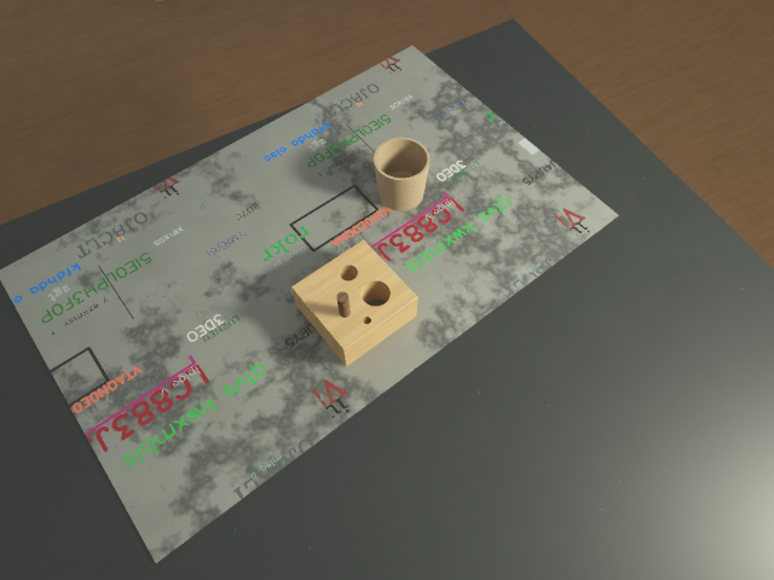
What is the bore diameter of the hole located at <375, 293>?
2.3 cm
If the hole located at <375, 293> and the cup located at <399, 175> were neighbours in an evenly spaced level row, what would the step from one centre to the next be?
12.6 cm
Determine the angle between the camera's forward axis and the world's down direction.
29°
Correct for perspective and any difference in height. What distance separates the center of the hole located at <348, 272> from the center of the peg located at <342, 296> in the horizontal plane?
3.6 cm
